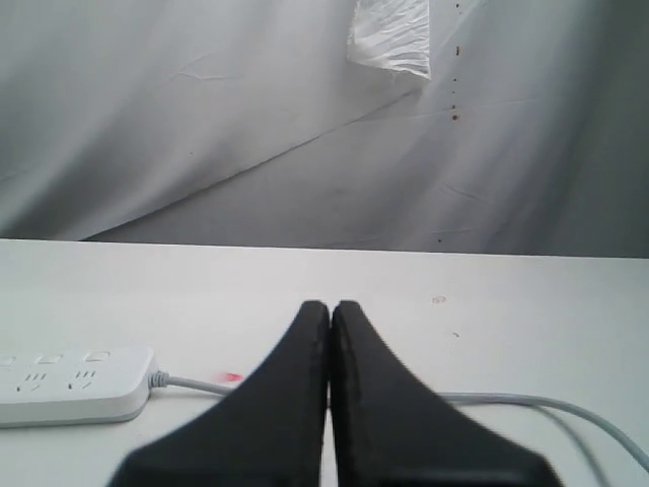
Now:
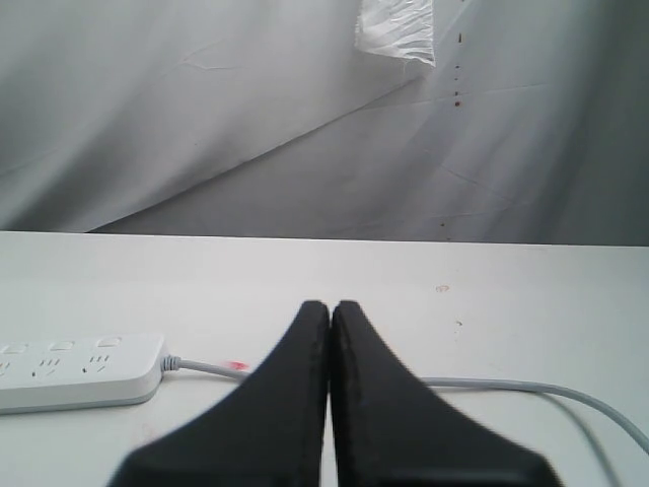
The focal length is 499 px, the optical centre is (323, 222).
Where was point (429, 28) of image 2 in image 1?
[423, 40]
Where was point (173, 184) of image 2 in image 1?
[168, 193]
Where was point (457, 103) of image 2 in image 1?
[455, 117]
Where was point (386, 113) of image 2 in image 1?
[383, 124]
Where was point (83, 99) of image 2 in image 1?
[79, 108]
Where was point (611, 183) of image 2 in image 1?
[608, 195]
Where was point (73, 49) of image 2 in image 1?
[69, 57]
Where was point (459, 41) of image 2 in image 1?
[457, 53]
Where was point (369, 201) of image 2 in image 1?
[365, 212]
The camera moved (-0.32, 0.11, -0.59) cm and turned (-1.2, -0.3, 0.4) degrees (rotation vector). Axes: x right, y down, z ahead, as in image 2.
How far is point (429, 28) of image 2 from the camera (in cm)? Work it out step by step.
Match in image 1: (423, 40)
Lens distortion: small
Corrected for the turn = (423, 40) rotated by (1.2, 0.3, -0.4) degrees = (425, 27)
Parallax in x = 425 - 429 = -4 px, too small to triangulate
Depth ~ 91.6 cm
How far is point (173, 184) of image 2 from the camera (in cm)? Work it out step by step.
Match in image 1: (168, 193)
Lens distortion: small
Corrected for the turn = (168, 193) rotated by (1.2, 0.3, -0.4) degrees = (170, 184)
Parallax in x = 170 - 173 = -3 px, too small to triangulate
Depth ~ 105.9 cm
